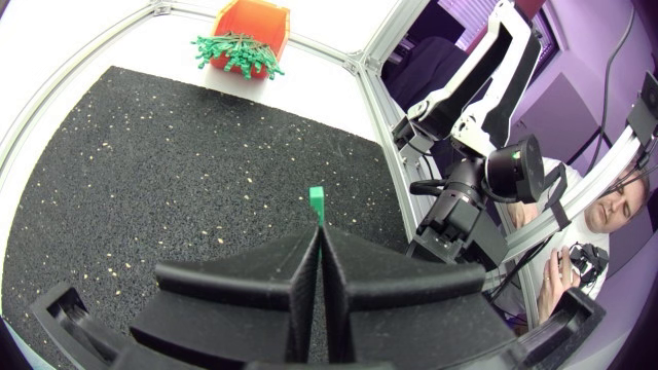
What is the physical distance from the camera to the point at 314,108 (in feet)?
1.577

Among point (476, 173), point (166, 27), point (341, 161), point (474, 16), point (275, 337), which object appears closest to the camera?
point (275, 337)

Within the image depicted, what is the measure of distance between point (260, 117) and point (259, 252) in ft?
1.113

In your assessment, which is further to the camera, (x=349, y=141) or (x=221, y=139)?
(x=349, y=141)

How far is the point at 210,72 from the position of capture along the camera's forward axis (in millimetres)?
399

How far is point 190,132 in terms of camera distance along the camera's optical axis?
0.290m

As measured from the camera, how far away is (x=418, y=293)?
36 mm

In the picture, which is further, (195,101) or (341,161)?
(341,161)

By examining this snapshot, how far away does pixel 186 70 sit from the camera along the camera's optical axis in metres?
0.373

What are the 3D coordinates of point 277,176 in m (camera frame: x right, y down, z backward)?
(-0.058, 0.012, -0.316)

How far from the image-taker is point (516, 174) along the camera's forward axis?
18.1 cm

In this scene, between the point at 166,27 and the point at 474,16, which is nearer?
the point at 166,27

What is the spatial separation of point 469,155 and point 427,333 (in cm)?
28.4

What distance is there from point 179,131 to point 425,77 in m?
0.921

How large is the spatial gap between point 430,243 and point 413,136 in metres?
0.287

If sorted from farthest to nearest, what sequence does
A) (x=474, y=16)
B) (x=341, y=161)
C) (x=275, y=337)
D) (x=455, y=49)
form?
(x=474, y=16), (x=455, y=49), (x=341, y=161), (x=275, y=337)

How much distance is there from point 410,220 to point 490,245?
0.636 feet

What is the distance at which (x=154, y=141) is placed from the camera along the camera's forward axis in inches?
9.94

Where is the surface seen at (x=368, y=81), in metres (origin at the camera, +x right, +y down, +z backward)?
(0.141, -0.249, -0.631)

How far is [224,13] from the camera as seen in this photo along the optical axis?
0.344m

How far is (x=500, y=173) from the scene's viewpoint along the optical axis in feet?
0.646

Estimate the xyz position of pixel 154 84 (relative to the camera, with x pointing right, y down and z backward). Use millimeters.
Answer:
(-278, -140, -303)

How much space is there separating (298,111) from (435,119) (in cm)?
26.4
